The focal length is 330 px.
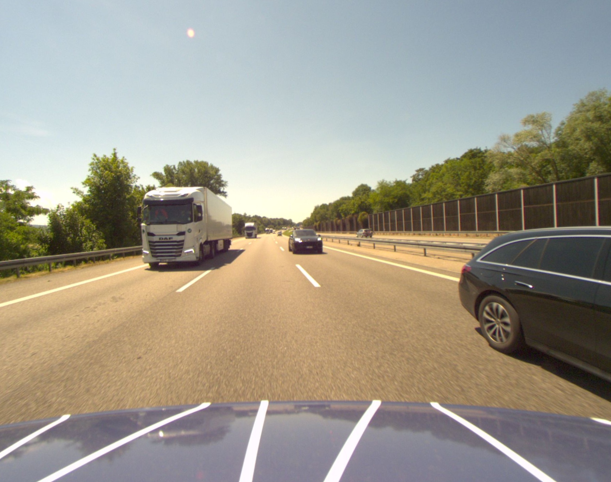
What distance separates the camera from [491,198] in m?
44.4

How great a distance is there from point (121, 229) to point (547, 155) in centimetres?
5001

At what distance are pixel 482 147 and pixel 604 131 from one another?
4105cm

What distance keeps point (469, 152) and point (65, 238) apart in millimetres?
84224

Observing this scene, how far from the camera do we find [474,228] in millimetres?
48051

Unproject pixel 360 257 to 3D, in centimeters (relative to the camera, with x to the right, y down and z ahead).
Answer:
(279, 91, 1842)

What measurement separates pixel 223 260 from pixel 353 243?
59.0 feet

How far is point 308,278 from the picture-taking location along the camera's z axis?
36.8 feet

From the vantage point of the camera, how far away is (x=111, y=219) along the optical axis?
26061mm

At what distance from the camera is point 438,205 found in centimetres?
5703

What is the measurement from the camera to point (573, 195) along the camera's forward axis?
33.5 metres

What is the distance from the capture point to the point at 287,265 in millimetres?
15187

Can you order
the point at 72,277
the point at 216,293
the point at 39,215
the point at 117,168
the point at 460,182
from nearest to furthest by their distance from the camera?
1. the point at 216,293
2. the point at 72,277
3. the point at 39,215
4. the point at 117,168
5. the point at 460,182

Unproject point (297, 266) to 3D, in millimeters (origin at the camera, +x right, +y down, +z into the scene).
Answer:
(-504, 1133, 14904)

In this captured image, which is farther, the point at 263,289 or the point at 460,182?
the point at 460,182

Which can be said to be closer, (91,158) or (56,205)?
(56,205)

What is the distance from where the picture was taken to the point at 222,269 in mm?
14394

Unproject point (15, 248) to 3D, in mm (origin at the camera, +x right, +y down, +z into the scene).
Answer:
(-14830, 421, 15133)

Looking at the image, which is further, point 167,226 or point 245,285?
point 167,226

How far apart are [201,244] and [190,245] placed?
1.37 metres

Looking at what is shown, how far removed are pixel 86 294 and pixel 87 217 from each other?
2170 centimetres

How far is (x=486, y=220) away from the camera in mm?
45727

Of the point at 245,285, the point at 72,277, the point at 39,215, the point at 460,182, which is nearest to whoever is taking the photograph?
the point at 245,285
